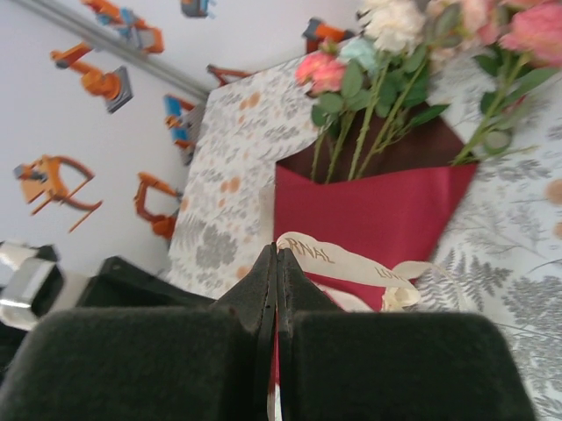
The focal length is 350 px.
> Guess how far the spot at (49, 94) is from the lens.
Roughly 0.766 meters.
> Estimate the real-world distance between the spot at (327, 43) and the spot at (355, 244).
Roughly 0.378 meters.
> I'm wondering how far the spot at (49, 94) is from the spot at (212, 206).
Roughly 0.439 meters.
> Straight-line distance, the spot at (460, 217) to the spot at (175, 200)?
Roughly 0.779 meters.
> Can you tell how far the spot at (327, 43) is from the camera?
Roughly 0.613 meters.
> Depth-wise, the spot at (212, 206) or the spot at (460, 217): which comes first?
The spot at (460, 217).
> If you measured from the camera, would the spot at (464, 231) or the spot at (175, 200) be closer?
The spot at (464, 231).
